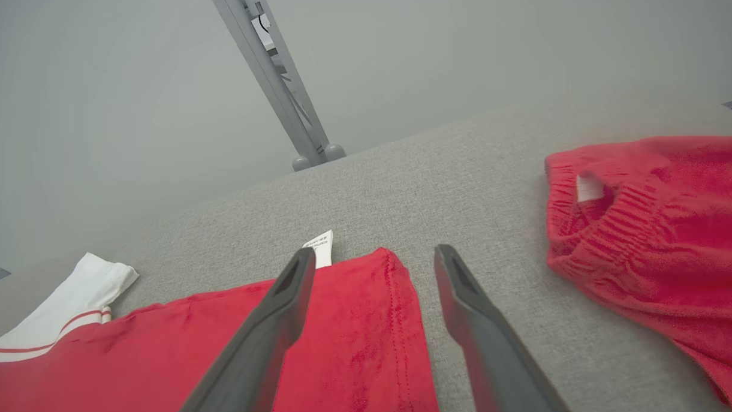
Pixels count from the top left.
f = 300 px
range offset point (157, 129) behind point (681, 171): 42 centimetres
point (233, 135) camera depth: 57 centimetres
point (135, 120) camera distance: 55 centimetres
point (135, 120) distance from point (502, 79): 66 centimetres
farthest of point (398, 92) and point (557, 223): point (398, 92)
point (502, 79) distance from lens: 51 centimetres
